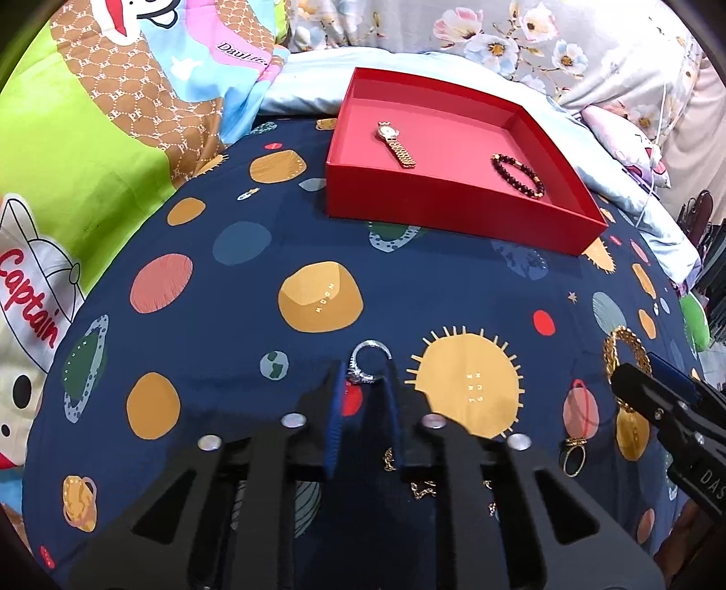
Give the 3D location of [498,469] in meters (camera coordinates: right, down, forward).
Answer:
(0.038, 0.050, 0.061)

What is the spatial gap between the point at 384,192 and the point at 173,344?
0.15m

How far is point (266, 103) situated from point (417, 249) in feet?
1.05

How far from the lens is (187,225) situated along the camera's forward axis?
0.18 meters

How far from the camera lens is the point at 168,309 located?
0.439 ft

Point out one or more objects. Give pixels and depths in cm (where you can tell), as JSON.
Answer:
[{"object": "red tray", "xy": [454, 200], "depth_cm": 17.1}, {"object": "gold watch", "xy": [396, 144], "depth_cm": 24.6}, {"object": "gold open bangle", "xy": [624, 350]}, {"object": "gold ring", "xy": [574, 456]}, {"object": "dark bead bracelet", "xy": [517, 175]}, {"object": "bright cartoon quilt", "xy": [91, 136]}]

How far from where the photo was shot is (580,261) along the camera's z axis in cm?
20.4

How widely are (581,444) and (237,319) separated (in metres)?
0.21

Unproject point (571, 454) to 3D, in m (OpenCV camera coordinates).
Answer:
(0.117, 0.090, 0.105)

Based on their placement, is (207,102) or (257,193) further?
(207,102)

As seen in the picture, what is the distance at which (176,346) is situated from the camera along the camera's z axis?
0.12m

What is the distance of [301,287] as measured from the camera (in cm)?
15.4

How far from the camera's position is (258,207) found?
196mm

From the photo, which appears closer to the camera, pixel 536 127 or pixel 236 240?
pixel 236 240

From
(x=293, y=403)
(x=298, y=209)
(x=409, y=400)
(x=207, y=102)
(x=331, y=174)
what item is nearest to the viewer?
(x=409, y=400)

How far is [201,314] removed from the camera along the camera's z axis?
13.5cm

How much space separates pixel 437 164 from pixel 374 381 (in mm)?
216

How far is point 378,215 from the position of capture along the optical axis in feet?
0.62
